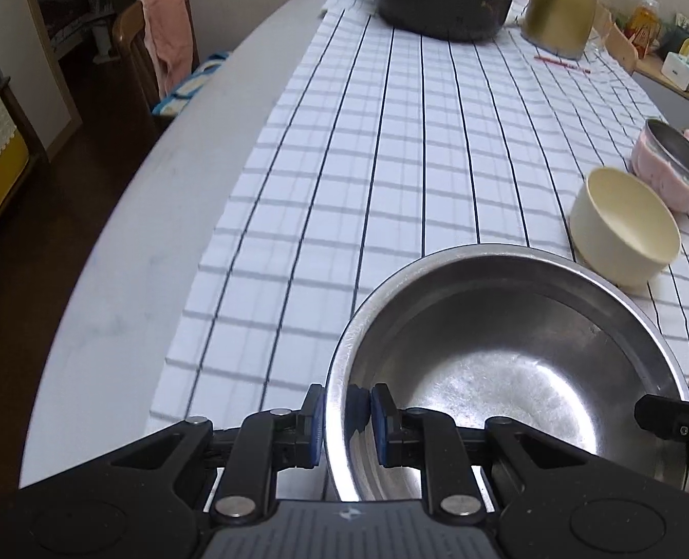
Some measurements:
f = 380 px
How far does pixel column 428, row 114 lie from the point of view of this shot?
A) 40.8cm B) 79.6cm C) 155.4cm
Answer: A
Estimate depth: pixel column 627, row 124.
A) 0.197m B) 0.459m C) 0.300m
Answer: B
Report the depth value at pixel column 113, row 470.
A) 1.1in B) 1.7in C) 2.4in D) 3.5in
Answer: C
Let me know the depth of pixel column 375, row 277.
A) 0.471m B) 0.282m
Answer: B
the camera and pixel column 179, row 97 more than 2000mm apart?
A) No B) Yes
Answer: A
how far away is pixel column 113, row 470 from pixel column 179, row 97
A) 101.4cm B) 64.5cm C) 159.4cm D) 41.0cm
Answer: A
